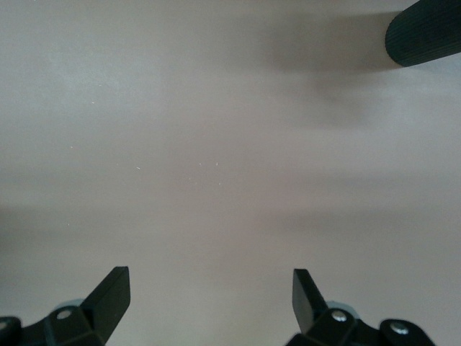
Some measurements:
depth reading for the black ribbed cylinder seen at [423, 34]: 0.39 metres
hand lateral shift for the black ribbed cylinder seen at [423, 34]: Right by 0.28 metres
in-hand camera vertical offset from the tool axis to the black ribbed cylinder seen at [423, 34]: Up by 0.23 metres
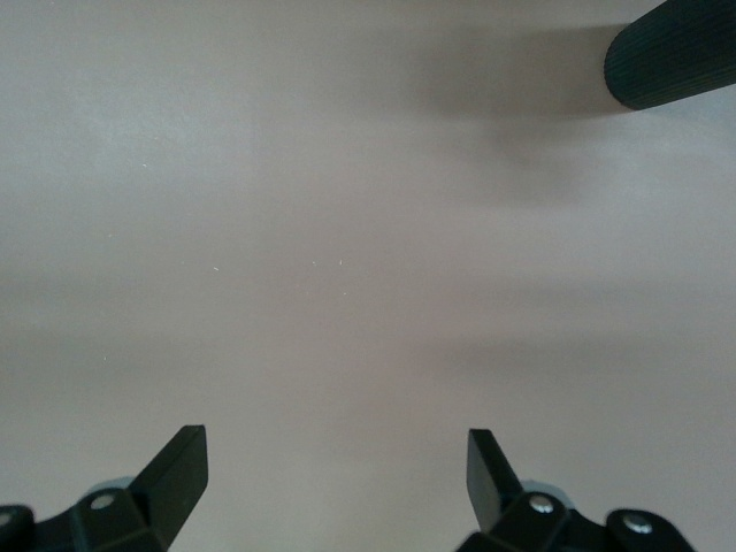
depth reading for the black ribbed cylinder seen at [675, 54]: 0.38 metres
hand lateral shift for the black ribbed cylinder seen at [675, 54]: Right by 0.28 metres
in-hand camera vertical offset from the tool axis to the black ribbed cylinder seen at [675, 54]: Up by 0.23 metres
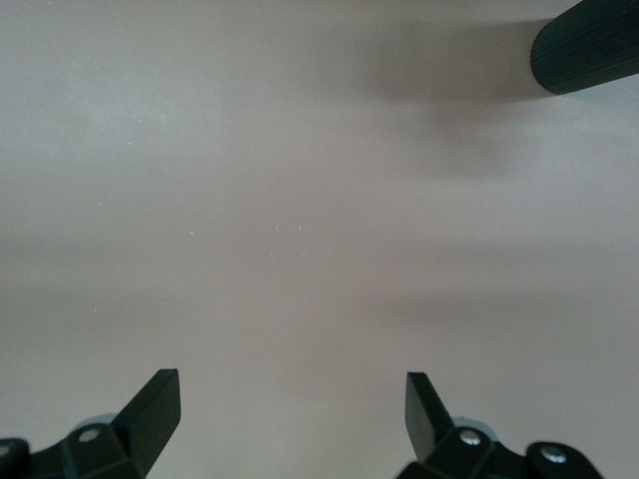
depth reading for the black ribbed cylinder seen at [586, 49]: 0.39 metres
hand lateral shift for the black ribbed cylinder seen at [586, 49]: Right by 0.28 metres
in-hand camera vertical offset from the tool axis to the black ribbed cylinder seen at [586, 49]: Up by 0.23 metres
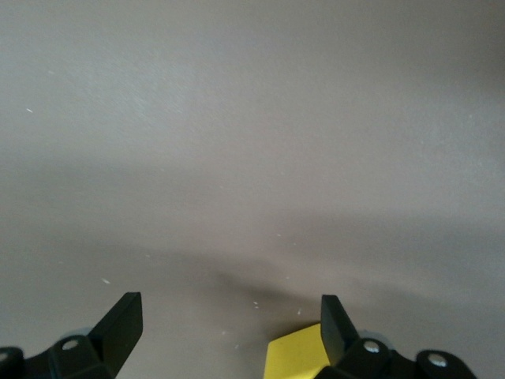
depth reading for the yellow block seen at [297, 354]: 0.20 metres
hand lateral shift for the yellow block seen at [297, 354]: Right by 0.04 metres
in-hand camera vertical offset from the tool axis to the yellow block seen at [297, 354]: Down by 0.05 metres
